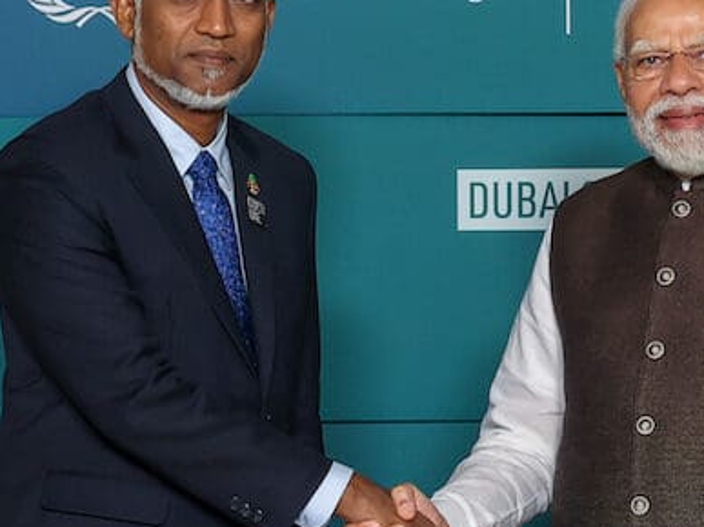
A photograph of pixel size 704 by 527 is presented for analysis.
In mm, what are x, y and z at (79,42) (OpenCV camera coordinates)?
(-500, -406, 3525)

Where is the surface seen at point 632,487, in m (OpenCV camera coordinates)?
(0.34, 0.27, 2.29)

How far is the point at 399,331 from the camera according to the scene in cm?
354

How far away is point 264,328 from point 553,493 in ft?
1.43

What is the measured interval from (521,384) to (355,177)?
1.03 metres

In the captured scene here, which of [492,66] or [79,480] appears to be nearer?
[79,480]

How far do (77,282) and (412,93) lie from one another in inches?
51.2

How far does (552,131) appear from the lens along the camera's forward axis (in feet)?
11.3

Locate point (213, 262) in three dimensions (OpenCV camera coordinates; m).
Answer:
(-0.17, 0.00, 2.37)

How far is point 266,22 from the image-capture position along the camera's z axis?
8.40ft

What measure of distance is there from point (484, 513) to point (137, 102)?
2.30 feet

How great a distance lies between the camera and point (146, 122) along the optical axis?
2.42m

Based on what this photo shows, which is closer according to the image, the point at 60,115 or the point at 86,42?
the point at 60,115

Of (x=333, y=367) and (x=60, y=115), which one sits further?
(x=333, y=367)

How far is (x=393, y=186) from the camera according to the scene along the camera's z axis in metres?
3.51

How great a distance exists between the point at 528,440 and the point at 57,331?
2.18ft

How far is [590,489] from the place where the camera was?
2343mm

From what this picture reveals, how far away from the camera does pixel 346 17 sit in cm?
347

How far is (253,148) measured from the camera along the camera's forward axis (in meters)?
2.57

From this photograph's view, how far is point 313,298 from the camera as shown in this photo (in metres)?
2.58

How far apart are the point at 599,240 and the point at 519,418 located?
27 centimetres
